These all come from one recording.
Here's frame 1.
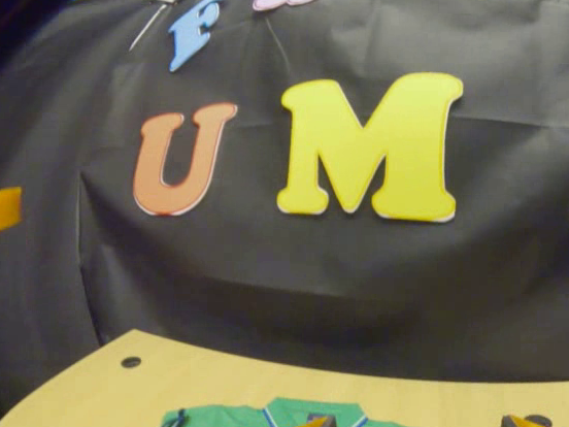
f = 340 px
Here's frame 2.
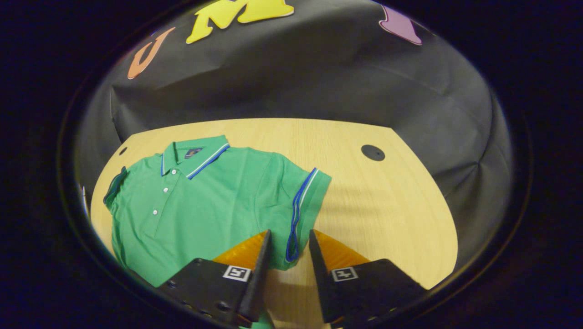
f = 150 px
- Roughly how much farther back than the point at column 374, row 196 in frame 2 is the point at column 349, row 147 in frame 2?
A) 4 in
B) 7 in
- A
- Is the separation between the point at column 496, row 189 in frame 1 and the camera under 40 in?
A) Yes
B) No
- A
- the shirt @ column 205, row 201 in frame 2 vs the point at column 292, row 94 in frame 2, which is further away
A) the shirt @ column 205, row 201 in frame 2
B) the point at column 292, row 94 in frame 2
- B
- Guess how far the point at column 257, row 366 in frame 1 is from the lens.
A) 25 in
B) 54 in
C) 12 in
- A
